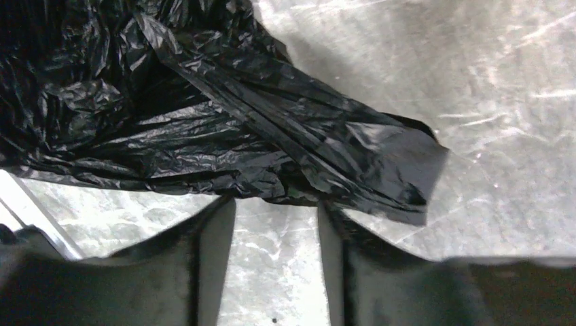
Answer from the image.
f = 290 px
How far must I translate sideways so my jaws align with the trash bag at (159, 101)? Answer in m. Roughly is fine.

left by 0.05 meters

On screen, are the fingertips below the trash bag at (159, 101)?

yes

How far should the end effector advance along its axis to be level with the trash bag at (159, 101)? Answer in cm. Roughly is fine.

2 centimeters

